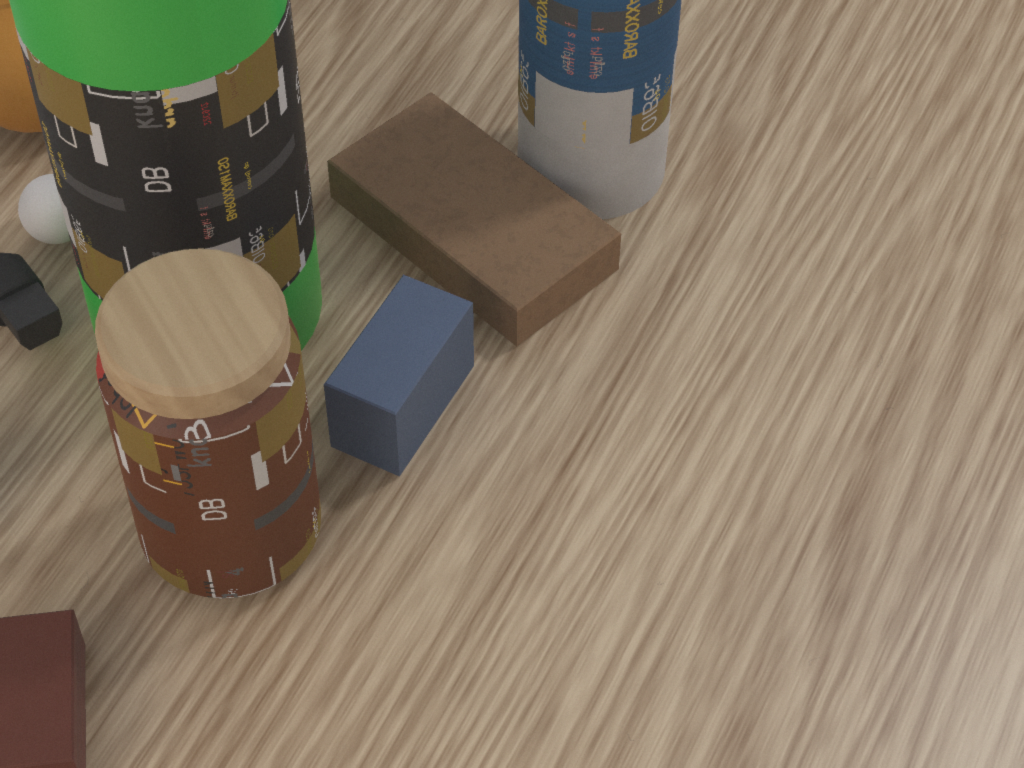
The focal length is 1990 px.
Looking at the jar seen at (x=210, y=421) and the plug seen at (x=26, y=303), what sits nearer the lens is the jar.
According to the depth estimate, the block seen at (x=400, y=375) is 27.3 inches from the camera.
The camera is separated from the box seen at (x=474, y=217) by 29.9 inches.
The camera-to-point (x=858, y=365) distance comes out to 29.4 inches.
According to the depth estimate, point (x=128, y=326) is 23.8 inches from the camera.
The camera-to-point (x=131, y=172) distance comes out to 25.3 inches.
